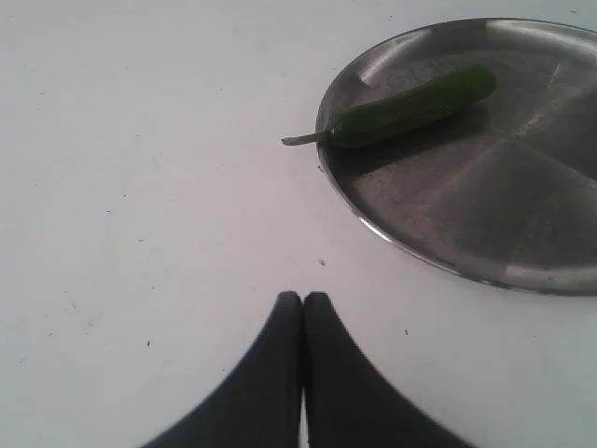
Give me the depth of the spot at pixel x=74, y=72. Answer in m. 0.417 metres
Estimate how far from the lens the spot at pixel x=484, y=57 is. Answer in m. 0.351 metres
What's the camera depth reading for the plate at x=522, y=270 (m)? 0.232 metres
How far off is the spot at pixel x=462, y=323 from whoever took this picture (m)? 0.216 metres
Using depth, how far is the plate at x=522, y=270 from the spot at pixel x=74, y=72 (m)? 0.394 metres
